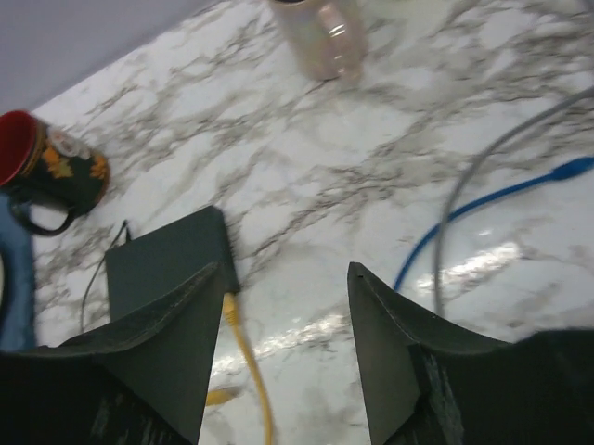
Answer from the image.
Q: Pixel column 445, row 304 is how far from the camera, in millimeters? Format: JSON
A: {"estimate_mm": 326}
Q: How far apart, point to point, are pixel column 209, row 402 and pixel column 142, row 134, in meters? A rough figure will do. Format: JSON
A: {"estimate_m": 0.37}
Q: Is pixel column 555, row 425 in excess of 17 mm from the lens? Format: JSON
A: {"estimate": true}
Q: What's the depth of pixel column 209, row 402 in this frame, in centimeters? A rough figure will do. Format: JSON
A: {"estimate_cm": 37}
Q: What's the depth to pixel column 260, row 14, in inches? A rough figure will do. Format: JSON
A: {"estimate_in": 20}
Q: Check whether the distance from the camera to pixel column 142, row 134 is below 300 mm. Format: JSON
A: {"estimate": false}
